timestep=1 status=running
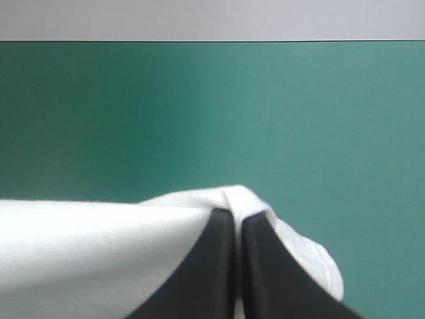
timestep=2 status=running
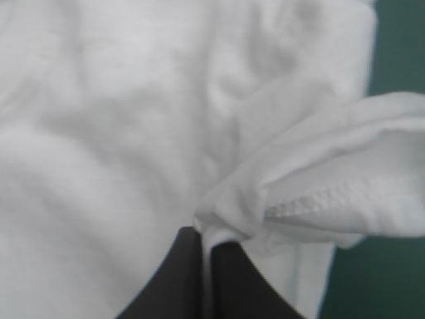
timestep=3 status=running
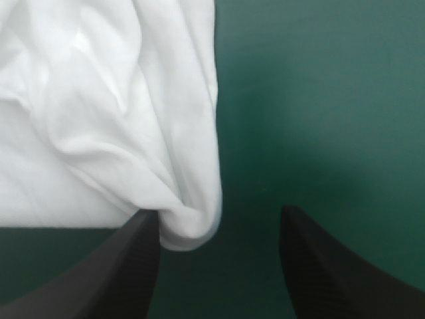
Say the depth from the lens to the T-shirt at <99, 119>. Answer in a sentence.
The camera is separated from the T-shirt at <99, 119> by 12.9 cm.
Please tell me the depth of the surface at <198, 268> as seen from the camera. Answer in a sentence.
The range from the camera to the surface at <198, 268> is 15.0 cm.
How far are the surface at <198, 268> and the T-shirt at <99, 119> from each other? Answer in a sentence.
The real-world distance between the surface at <198, 268> and the T-shirt at <99, 119> is approximately 8.0 cm.
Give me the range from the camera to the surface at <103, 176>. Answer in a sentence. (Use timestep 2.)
The photo places the surface at <103, 176> at a depth of 17.7 cm.
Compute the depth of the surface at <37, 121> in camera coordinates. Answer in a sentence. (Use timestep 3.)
The camera sees the surface at <37, 121> at a depth of 13.4 cm.
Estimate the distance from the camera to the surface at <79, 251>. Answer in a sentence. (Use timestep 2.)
The distance from the camera to the surface at <79, 251> comes out to 18.2 cm.
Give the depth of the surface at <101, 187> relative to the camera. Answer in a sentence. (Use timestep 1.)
The estimated depth of the surface at <101, 187> from the camera is 55.7 cm.
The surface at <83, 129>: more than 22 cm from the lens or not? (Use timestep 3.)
No
